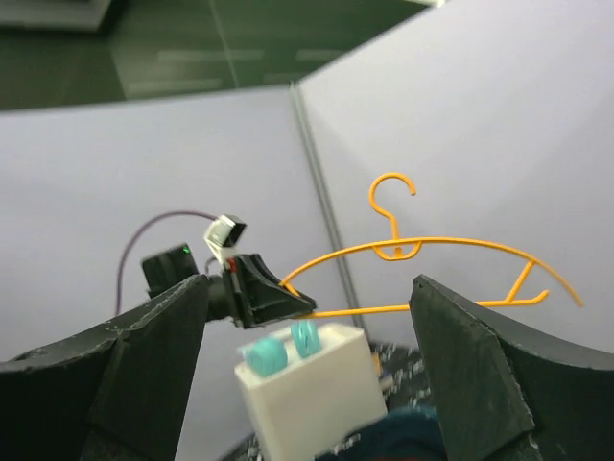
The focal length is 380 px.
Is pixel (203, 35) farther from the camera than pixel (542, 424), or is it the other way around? Pixel (203, 35).
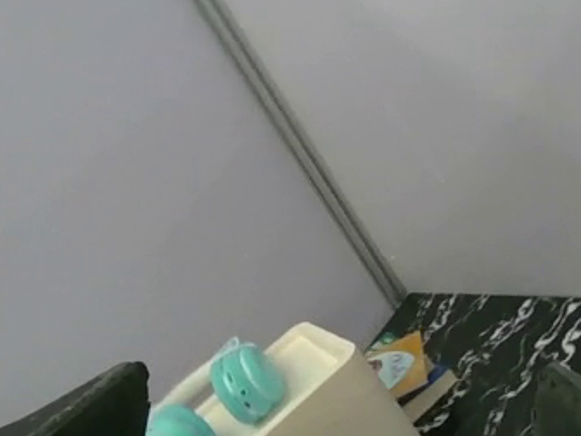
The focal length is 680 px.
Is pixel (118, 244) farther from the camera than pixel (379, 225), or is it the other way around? Pixel (379, 225).
